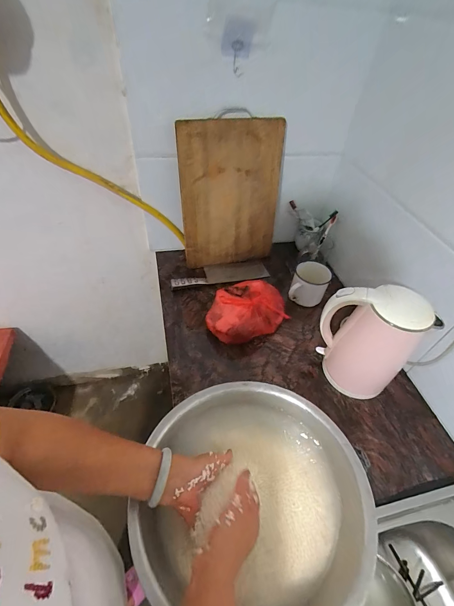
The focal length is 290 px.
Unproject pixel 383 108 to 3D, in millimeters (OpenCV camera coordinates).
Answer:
(407, -503, 792)

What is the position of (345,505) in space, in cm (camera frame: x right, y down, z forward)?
(19.4, 33.4, 45.9)

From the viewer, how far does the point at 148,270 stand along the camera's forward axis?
1.050 meters

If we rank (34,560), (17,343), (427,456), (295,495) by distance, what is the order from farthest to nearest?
(17,343)
(427,456)
(295,495)
(34,560)

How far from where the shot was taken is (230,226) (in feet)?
2.870

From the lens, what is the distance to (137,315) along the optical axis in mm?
1174

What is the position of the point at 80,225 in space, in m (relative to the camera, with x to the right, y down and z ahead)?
(-0.441, -0.226, 0.890)

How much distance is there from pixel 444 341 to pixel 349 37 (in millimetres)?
693

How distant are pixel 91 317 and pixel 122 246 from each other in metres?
0.351

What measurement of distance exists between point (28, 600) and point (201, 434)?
34.9 cm

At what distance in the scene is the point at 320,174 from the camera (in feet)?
3.029

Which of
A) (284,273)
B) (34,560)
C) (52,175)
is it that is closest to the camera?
(34,560)

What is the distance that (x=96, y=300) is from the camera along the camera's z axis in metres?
1.079

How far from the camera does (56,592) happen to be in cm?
20.4

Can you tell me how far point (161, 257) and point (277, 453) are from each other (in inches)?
28.68

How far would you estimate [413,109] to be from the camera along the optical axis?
78.5 cm

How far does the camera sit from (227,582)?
0.294 m

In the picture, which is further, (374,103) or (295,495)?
(374,103)

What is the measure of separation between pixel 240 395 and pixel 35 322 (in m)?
0.942

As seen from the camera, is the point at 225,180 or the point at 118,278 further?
the point at 118,278

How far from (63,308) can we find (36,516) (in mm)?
980

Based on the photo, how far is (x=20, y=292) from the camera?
1.004 meters

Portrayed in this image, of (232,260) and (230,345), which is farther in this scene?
(232,260)
